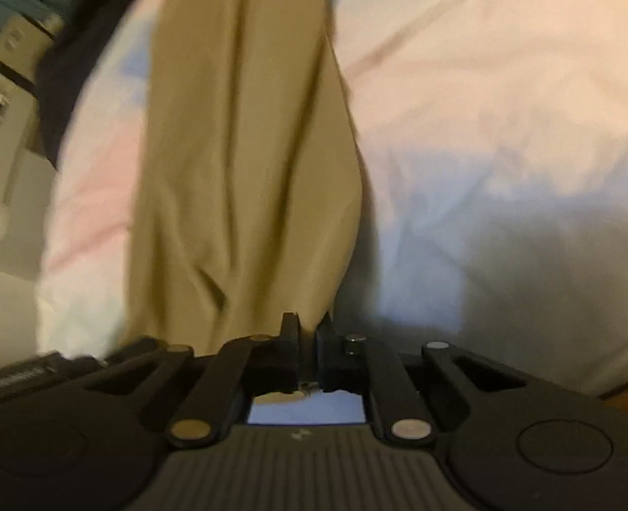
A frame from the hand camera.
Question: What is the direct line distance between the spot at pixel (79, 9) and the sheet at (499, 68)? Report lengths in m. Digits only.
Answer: 0.661

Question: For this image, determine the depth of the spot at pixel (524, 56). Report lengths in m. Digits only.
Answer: 0.144

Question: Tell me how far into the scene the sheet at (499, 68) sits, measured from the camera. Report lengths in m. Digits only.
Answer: 0.153

